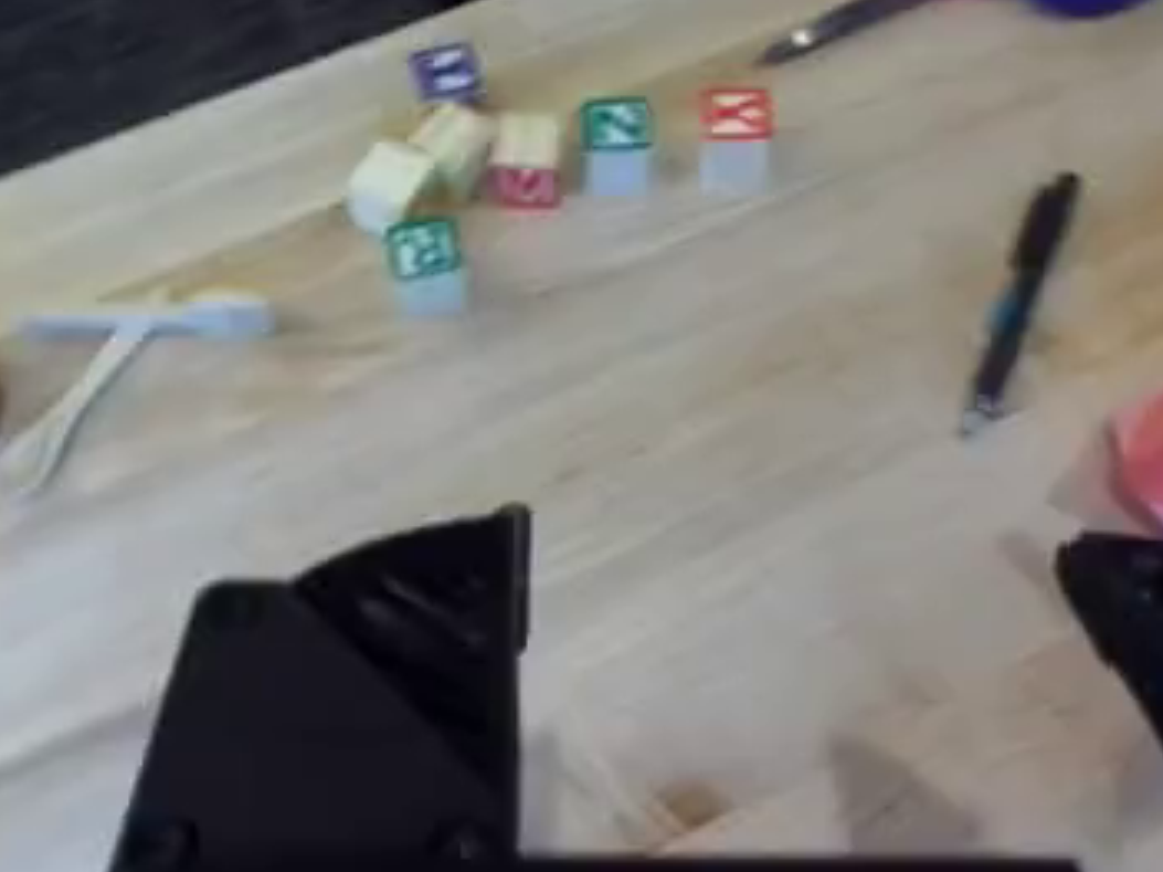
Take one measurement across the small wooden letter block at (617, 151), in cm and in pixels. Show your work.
Physical size ~ 4.1 cm
Edge pixels: (617, 101), (617, 193)
Size in pixels = 193 - 101 = 92 px
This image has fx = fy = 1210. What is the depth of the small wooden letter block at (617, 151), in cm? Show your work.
Depth = focal length * physical size / size in pixels = 1210 * 4.1 / 92 = 53.9 cm
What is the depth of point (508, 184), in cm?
54.1
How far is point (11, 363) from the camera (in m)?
0.54
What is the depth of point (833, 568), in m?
0.47
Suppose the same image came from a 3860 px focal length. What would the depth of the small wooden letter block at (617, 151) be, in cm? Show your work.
Depth = focal length * physical size / size in pixels = 3860 * 4.1 / 92 = 172.0 cm
